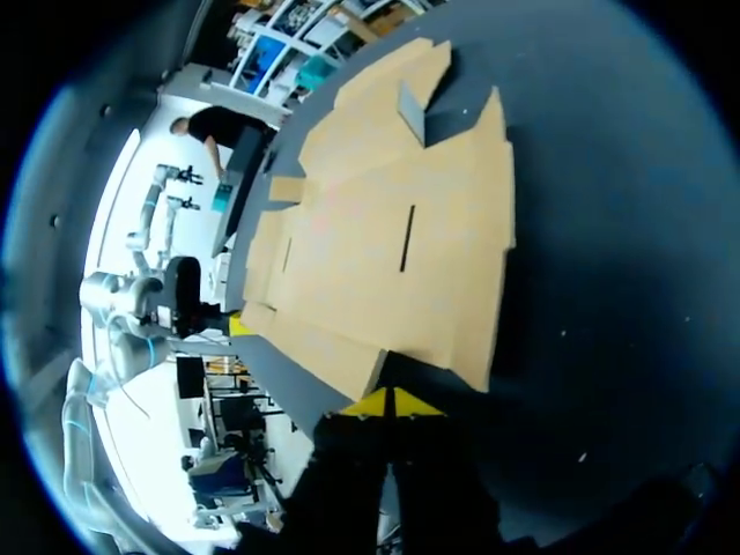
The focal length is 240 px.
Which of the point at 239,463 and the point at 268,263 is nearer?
the point at 268,263

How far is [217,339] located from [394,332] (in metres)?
2.07

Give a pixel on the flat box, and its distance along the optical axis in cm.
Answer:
(382, 232), 16.2 cm

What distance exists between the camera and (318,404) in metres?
0.19

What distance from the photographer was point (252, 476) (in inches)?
68.49

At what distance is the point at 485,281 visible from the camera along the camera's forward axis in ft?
0.27

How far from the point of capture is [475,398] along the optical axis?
3.97 inches

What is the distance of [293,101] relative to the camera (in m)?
2.34

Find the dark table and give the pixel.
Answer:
[601, 289]

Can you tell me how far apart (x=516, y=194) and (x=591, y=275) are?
0.05m

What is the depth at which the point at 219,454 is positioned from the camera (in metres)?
1.66

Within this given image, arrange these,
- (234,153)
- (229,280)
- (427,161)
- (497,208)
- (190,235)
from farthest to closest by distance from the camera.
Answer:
(190,235)
(234,153)
(229,280)
(427,161)
(497,208)

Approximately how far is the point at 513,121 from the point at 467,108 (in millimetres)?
42

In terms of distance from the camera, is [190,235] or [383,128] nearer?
[383,128]

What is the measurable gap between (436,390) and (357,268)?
0.10 metres

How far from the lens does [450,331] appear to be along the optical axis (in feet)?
0.37

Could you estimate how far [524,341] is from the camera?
9.0 cm

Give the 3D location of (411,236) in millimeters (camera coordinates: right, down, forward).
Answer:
(14, -37, 143)

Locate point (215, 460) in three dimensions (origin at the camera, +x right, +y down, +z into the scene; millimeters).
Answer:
(-1689, 1610, 1516)
